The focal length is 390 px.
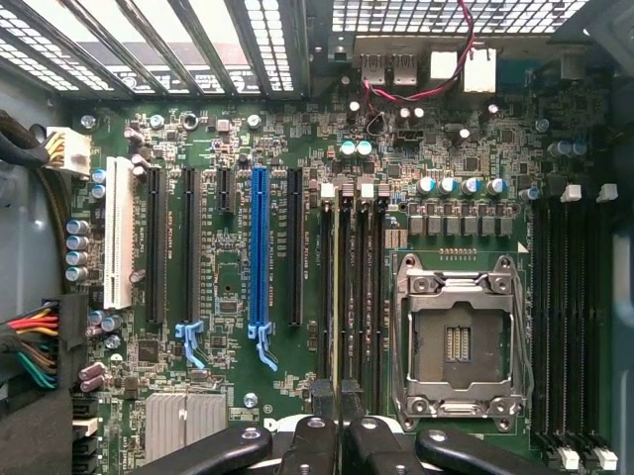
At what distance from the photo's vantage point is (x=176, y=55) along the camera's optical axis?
0.185 meters

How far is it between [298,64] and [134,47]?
76 millimetres

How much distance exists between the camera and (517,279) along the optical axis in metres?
0.227

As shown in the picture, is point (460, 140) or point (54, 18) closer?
point (54, 18)

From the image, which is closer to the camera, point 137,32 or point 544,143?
point 137,32

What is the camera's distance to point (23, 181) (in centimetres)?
20.6

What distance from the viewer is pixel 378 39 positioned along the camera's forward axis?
0.198 meters

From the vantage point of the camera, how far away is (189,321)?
0.222 meters

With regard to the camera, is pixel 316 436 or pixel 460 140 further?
pixel 460 140

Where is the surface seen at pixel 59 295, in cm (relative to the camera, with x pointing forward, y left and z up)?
(23.1, 15.3, -3.2)

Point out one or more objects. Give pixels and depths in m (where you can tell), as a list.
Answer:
- motherboard (475, 149): 0.231 m
- CPU socket (457, 341): 0.227 m
- ram (337, 296)

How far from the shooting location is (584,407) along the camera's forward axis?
22.5cm

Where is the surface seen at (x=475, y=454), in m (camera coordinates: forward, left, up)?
(0.081, -0.033, -0.045)

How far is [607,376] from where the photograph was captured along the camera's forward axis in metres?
0.226

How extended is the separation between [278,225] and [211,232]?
0.040 meters

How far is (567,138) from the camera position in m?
0.231

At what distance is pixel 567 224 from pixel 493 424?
0.126 meters

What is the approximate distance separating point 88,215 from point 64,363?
0.085 meters
